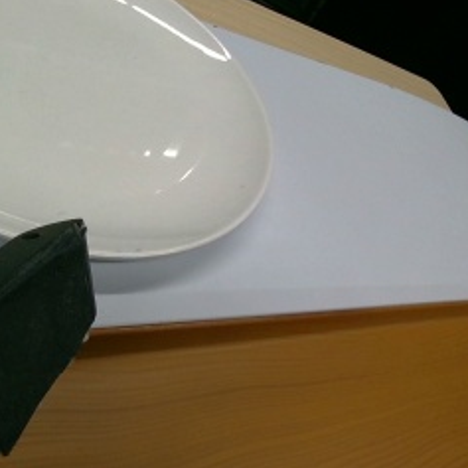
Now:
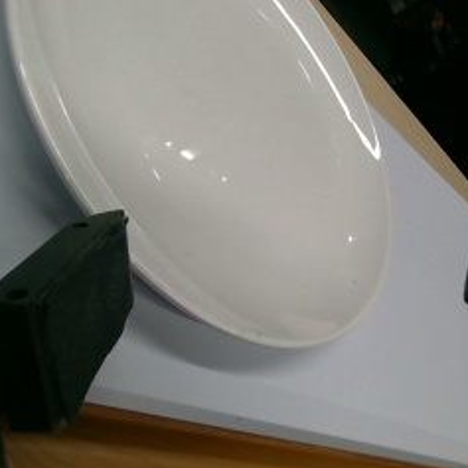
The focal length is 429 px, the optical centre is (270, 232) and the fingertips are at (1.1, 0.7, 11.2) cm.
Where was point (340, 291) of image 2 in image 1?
[229, 196]
